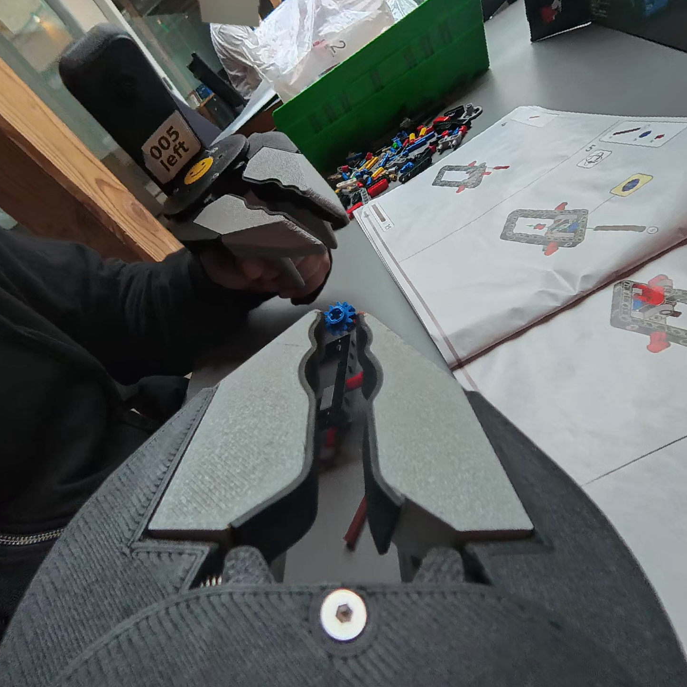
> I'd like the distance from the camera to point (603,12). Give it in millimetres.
About 396 millimetres.
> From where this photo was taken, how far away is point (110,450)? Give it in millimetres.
That's 327 millimetres.
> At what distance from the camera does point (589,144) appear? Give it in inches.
The camera is 11.1 inches from point (589,144).
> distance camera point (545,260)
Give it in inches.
Roughly 9.0 inches from the viewpoint.
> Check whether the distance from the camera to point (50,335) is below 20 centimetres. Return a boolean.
false
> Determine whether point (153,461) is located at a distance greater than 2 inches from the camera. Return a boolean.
true
